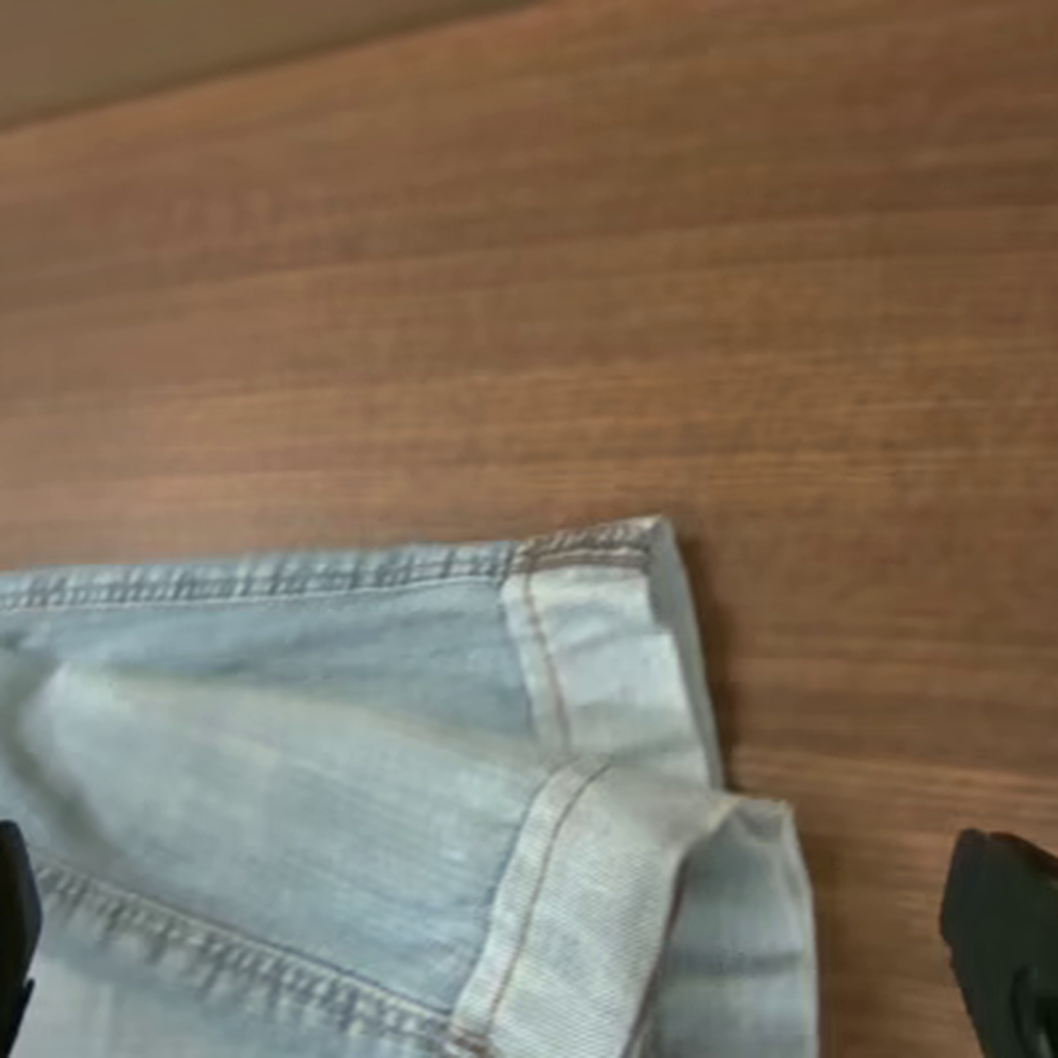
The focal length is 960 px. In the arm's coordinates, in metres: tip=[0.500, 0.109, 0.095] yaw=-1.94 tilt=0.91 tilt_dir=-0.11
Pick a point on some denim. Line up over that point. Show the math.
Denim: at (348, 762)
Going straight down, the gripper lands at: (669, 920)
Gap right in the picture ≈ -0.076 m
Gap up in the picture ≈ 0.036 m
Picture right, in the arm's axes = (cos(yaw), sin(yaw)) = (cos(-1.94), sin(-1.94)) = (-0.361, -0.933)
Picture up, in the arm's axes = (-sin(yaw), cos(yaw)) = (0.933, -0.361)
Move = gap right × picture right + gap up × picture up = -0.076 × (-0.361, -0.933) + 0.036 × (0.933, -0.361) = (0.061, 0.058) m
Target = tip + move = (0.500, 0.109) + (0.061, 0.058) = (0.561, 0.167) m
Distance to move = √(0.061² + 0.058²) = 0.084 m
Lined up before moving (within 0.02 m)? 0.084 ≥ 0.02, so no
